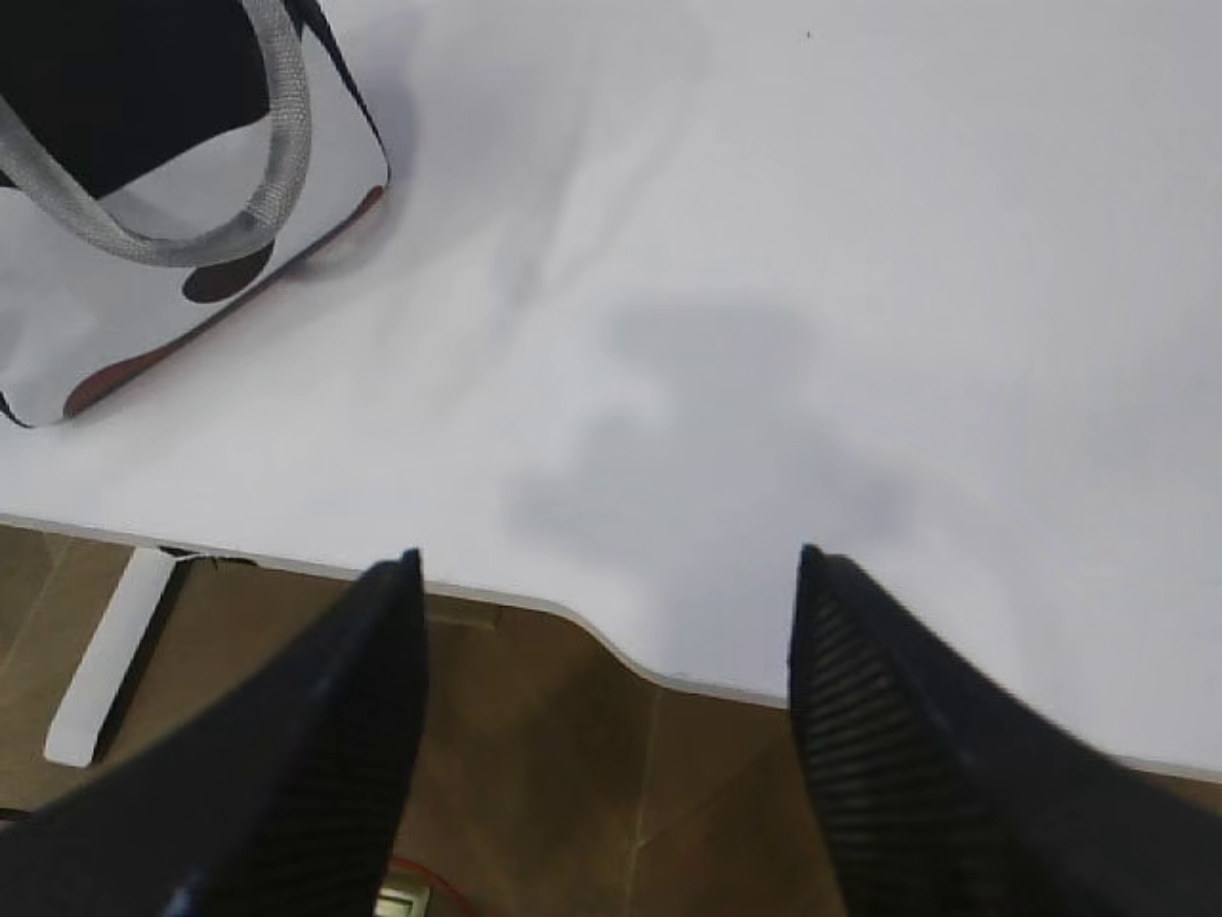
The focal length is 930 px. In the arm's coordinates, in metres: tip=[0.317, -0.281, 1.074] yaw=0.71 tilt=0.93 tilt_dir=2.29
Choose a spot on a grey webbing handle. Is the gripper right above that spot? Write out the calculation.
Grey webbing handle: pixel (27, 163)
Going straight down, the gripper lands at: (609, 839)
Error right in the picture ≈ -0.202 m
Error up in the picture ≈ 0.211 m
Picture right, in the arm's axes = (cos(yaw), sin(yaw)) = (cos(0.71), sin(0.71)) = (0.758, 0.652)
Picture up, in the arm's axes = (-sin(yaw), cos(yaw)) = (-0.652, 0.758)
Move = error right * picture right + error up * picture up = -0.202 * (0.758, 0.652) + 0.211 * (-0.652, 0.758) = (-0.291, 0.028) m
Target = tip + move = (0.317, -0.281) + (-0.291, 0.028) = (0.026, -0.253) m
Length of the move = sqrt((-0.291)^2 + 0.028^2) = 0.292 m
Lined up (within 0.02 m)? 0.292 >= 0.02, so no
